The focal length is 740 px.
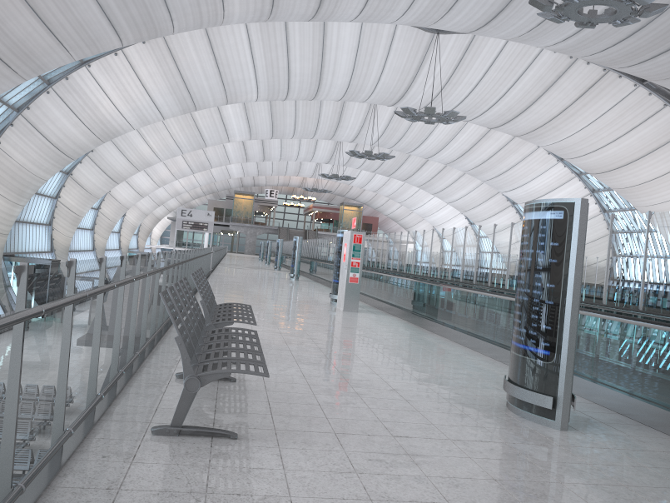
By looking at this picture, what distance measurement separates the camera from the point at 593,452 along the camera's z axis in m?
5.25

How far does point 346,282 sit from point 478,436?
11.2 metres

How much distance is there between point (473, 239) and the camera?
1673 cm

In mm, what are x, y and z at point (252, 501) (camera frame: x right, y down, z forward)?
(-399, 1214, 3611)

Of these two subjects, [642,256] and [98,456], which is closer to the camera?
[98,456]

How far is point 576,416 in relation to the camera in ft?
21.5

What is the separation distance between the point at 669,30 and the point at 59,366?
31124 millimetres

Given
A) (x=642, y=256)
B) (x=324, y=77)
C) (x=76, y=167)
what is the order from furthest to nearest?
(x=76, y=167) → (x=324, y=77) → (x=642, y=256)

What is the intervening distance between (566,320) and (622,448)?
3.48ft

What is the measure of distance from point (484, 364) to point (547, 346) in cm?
361

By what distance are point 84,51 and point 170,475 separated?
28670mm

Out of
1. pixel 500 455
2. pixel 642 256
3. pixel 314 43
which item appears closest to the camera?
pixel 500 455

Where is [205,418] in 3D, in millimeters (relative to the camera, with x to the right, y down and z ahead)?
(-906, 1173, 5235)

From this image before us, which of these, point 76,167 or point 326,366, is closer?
point 326,366

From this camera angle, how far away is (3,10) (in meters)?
25.0

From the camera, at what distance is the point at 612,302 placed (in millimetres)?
10364

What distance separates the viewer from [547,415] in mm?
6003

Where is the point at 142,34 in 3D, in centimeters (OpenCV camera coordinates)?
(-775, -875, 2992)

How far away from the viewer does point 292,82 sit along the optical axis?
4584 cm

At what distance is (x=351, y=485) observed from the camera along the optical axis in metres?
3.99

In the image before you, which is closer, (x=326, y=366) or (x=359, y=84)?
(x=326, y=366)

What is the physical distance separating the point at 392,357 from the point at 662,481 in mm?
4966

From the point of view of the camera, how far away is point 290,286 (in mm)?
26096
